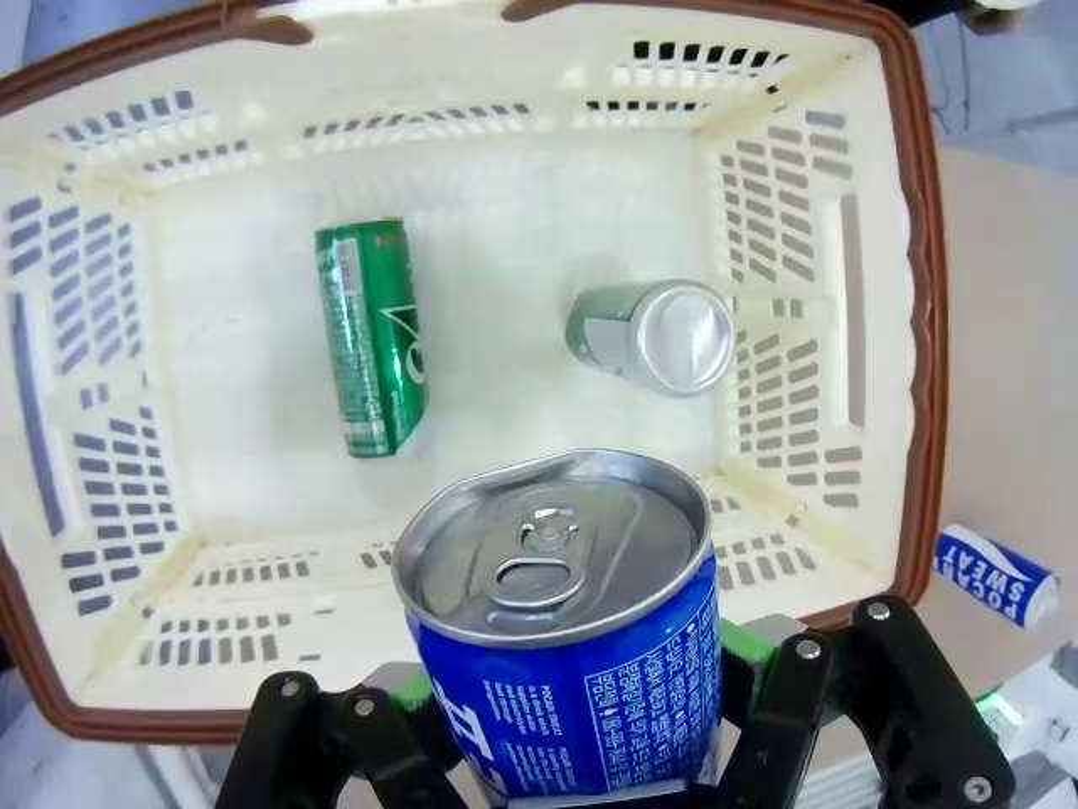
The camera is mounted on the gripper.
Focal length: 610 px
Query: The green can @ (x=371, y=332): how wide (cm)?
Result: Approximately 4.8cm
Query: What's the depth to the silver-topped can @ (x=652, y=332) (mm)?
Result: Approximately 254mm
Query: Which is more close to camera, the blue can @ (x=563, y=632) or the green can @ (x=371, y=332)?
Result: The blue can
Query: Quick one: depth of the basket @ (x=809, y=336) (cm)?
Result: Approximately 28.8cm
